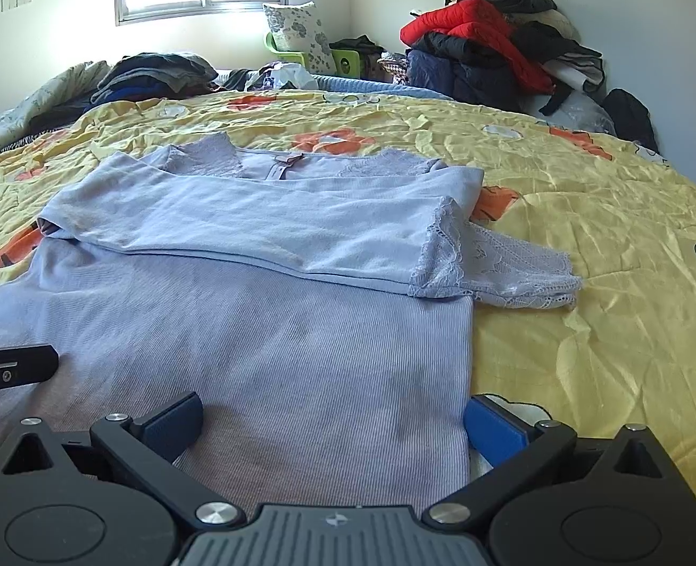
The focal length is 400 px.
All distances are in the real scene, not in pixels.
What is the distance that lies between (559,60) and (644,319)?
1.649 meters

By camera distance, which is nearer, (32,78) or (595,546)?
(595,546)

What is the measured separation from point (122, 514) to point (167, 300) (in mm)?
156

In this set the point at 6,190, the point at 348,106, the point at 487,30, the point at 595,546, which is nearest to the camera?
the point at 595,546

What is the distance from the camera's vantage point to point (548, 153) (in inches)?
18.41

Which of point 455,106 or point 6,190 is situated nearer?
point 6,190

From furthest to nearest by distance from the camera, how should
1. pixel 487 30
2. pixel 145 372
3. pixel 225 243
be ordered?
pixel 487 30
pixel 225 243
pixel 145 372

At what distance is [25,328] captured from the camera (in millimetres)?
167

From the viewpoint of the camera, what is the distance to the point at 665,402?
0.457 ft

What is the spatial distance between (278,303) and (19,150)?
82.8 centimetres

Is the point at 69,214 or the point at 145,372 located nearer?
the point at 145,372

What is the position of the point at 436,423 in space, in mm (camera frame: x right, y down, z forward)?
(33, 50, 135)

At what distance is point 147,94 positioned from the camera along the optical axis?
728 mm

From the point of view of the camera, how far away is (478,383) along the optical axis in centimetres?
15.4

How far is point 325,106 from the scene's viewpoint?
63.5cm

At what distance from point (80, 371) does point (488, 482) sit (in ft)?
0.552

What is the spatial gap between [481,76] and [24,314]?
157.8 cm

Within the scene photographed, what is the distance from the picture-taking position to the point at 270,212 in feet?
0.854

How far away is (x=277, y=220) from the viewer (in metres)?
0.251

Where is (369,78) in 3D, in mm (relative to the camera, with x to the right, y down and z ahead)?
(146, -1339, 2355)

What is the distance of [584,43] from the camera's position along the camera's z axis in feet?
4.823

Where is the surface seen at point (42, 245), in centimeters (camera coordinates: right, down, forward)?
(-22.4, -3.1, 22.8)
